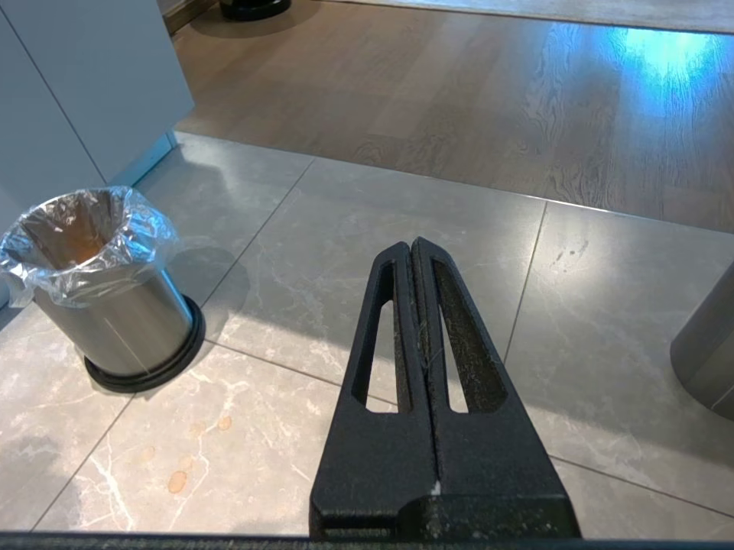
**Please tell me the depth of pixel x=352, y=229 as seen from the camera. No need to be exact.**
Roughly 1.09 m.

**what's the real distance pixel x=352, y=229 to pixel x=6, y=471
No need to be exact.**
Approximately 0.76 m.

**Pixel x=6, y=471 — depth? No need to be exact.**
Roughly 0.79 m.

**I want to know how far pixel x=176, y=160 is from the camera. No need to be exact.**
1.31 m from the camera.

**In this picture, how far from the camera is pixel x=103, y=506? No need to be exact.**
Maybe 0.74 m.

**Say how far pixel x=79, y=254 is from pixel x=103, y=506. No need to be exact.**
Roughly 0.41 m in a straight line.

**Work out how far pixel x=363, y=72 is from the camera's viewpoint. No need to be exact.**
It's about 1.54 m away.

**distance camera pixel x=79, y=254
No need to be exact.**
Around 0.83 m.

